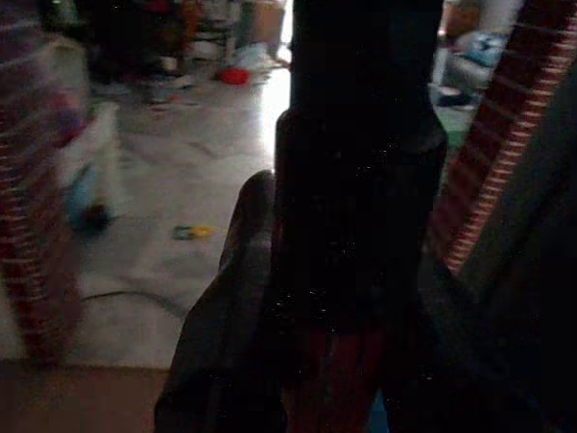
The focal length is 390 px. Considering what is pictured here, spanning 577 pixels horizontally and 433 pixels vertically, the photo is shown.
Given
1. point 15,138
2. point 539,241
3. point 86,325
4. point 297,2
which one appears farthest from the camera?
point 86,325

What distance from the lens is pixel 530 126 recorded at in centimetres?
68.0

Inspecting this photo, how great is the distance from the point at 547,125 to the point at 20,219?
3.022ft

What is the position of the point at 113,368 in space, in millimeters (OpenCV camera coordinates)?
(-393, 342, 895)

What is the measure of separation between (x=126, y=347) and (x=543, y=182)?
3.174 feet

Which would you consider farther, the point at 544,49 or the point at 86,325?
the point at 86,325

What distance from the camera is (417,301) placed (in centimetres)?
6.4

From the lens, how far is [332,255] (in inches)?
2.25

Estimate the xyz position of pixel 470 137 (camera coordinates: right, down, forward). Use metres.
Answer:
(0.401, -0.173, 0.844)

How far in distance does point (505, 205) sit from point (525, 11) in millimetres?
364

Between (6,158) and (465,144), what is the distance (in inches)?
34.37

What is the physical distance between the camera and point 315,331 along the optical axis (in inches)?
2.49

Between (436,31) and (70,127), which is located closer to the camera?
(436,31)

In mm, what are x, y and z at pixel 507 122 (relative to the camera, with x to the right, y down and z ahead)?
(416, -179, 728)

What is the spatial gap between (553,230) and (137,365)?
0.935 m

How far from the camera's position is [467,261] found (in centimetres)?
84.5

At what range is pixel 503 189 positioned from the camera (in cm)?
75.6

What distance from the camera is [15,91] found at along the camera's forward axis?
617 millimetres

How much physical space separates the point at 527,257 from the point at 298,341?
35.15 inches

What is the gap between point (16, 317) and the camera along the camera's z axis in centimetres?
80.6

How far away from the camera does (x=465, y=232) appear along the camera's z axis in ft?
2.747

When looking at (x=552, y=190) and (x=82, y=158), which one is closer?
(x=552, y=190)

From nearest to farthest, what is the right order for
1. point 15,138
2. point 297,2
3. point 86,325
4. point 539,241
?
point 297,2 < point 15,138 < point 539,241 < point 86,325
